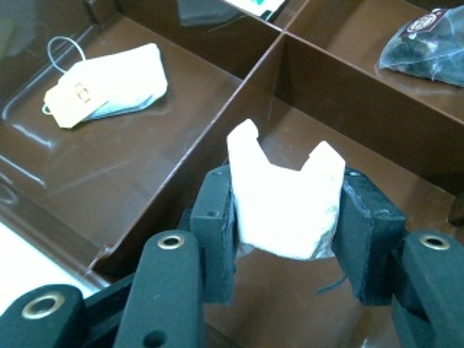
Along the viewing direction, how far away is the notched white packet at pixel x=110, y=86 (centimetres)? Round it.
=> 17
